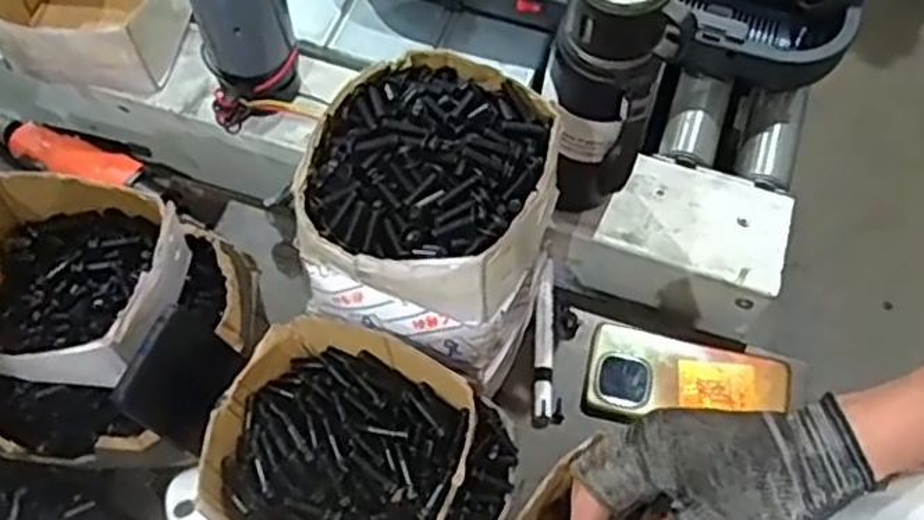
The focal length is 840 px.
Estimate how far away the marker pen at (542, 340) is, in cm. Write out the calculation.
Edge pixels: (543, 252), (543, 428)
True span parallel to the image plane ≈ 14.9 cm
Apparent span = 428 - 252 = 176 px
Depth = focal length × true span / apparent span = 840 × 14.9 / 176 = 71.1 cm
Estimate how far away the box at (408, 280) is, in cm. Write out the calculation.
Edge pixels: (483, 62), (356, 314)
True span parallel to the image plane ≈ 18.5 cm
Apparent span = √((483 - 356)² + (314 - 62)²) = 282 px
Depth = focal length × true span / apparent span = 840 × 18.5 / 282 = 55.1 cm
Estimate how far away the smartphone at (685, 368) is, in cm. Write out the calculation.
Edge pixels: (586, 367), (790, 405)
True span parallel to the image plane ≈ 17.2 cm
Apparent span = √((790 - 586)² + (405 - 367)²) = 208 px
Depth = focal length × true span / apparent span = 840 × 17.2 / 208 = 69.5 cm
